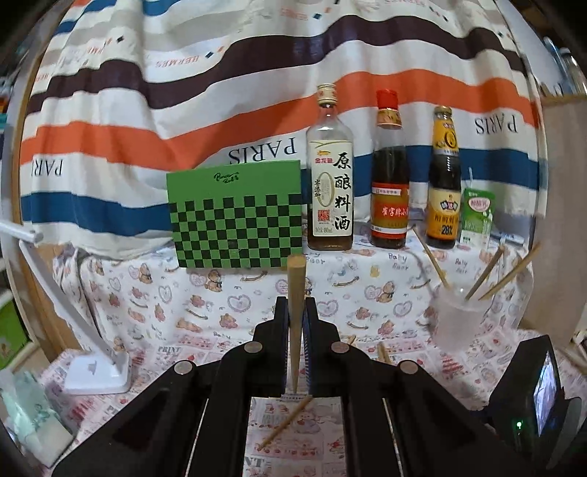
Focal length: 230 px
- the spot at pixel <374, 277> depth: 0.312 m
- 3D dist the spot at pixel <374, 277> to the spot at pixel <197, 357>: 0.298 m
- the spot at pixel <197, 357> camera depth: 0.299 m
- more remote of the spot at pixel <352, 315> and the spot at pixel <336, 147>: the spot at pixel <352, 315>
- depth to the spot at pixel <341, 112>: 0.305 m
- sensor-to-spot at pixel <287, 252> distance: 0.281 m
